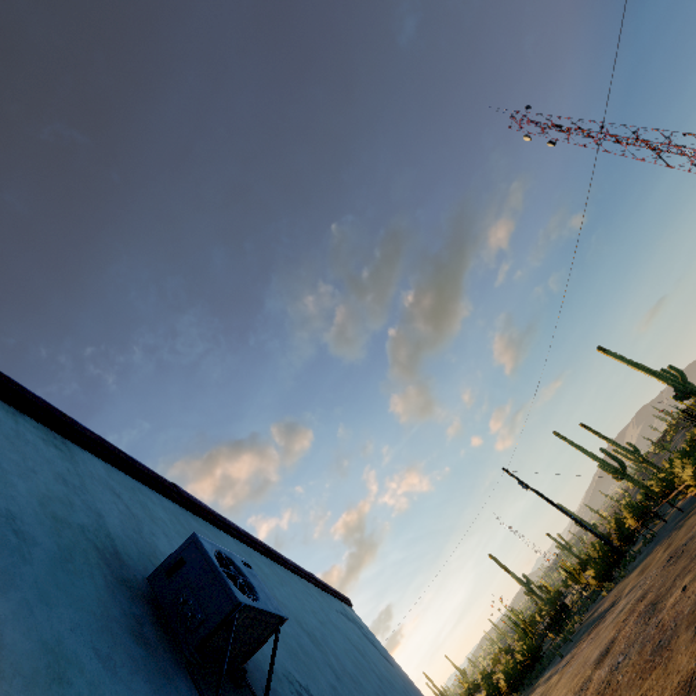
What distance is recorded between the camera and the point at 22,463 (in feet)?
7.94

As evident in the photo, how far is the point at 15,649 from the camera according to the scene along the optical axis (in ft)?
4.52

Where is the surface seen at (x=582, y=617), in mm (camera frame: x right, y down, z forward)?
(13895, 16331, 26724)

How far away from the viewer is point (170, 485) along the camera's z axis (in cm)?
456

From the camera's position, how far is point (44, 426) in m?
3.14

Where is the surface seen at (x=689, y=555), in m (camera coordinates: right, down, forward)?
(9.34, 5.80, 12.60)

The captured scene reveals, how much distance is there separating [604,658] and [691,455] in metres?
25.2

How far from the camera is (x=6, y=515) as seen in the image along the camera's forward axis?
6.25 feet

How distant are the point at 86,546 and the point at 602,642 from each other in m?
17.3

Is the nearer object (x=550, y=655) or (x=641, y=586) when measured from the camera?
(x=641, y=586)

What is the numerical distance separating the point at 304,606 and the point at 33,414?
4640mm

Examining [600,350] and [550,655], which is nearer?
[550,655]

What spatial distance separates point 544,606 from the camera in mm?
62086

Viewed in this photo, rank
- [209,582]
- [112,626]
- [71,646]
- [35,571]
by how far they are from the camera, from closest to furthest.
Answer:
[71,646] < [35,571] < [112,626] < [209,582]

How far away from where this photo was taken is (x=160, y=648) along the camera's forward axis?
2.14 m

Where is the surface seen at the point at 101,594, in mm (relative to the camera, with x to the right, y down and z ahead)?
(-1245, 1242, 2061)

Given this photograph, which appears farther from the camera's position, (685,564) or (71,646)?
(685,564)

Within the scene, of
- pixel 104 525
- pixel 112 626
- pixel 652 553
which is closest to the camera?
pixel 112 626

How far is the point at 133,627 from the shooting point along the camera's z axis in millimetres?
2070

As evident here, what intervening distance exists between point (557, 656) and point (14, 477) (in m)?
29.3

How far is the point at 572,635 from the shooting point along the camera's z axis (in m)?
24.8

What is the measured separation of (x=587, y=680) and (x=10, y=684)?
1548cm

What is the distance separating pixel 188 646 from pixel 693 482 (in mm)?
23865
